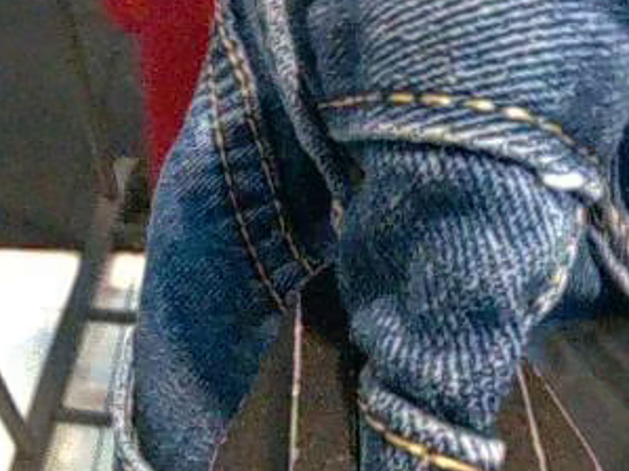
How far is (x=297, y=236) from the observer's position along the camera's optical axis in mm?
114

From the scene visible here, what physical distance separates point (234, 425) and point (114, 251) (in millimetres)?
949

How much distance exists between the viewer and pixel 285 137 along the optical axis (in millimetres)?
110

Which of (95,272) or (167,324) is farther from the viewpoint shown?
(95,272)

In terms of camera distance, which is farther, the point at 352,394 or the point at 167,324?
the point at 167,324

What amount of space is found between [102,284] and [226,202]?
88.2cm

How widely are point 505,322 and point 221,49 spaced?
5.9cm

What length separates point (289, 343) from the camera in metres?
0.08

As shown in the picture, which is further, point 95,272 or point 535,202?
point 95,272

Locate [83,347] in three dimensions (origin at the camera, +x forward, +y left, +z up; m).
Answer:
(0.915, 0.245, -0.118)

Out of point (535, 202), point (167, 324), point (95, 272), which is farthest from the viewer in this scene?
point (95, 272)

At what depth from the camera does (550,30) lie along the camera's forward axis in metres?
0.07

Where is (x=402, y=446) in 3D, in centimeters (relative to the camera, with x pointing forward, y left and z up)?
(6.9, -0.7, -1.7)

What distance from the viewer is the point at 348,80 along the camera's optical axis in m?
0.08

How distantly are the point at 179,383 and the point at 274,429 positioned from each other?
0.05 m

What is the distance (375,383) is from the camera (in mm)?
74

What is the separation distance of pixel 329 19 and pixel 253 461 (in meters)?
0.04

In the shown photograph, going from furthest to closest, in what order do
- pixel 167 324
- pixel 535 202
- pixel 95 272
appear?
1. pixel 95 272
2. pixel 167 324
3. pixel 535 202

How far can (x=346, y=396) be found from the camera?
77mm

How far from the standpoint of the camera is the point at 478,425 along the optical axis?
0.07 meters

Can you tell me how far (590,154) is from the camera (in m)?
0.07

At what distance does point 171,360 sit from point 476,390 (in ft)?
0.20

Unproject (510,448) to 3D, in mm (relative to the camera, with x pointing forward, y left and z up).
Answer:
(76, -17, -19)
